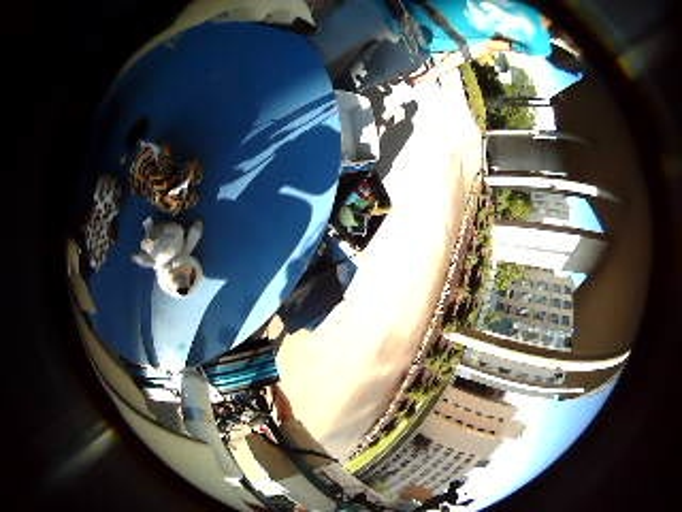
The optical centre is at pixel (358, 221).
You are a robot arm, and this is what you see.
[INFO] distance from camera to the spot at pixel (252, 165) (cm): 28.5
[INFO] the spot at pixel (241, 135) camera depth (cm): 25.5
[INFO] farther target (the spot at pixel (229, 318), the spot at pixel (478, 222)): spot at pixel (478, 222)
[INFO] estimated depth of the spot at pixel (356, 169) (cm): 85.1
